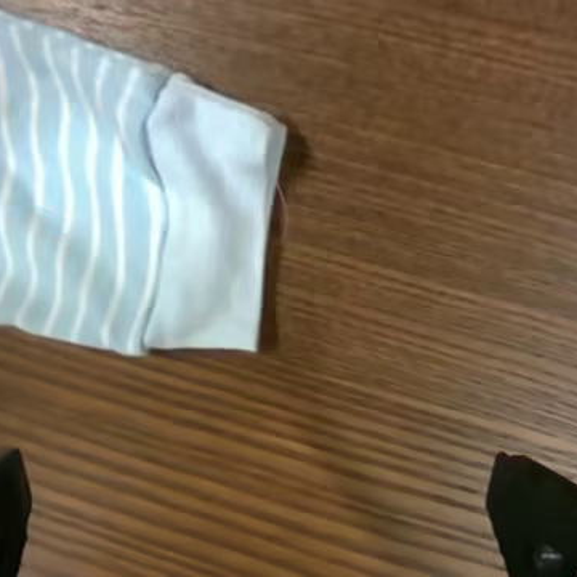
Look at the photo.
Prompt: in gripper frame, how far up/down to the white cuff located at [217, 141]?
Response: 0.049 meters up

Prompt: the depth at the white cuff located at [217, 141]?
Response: 0.139 meters

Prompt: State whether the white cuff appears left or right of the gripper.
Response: left

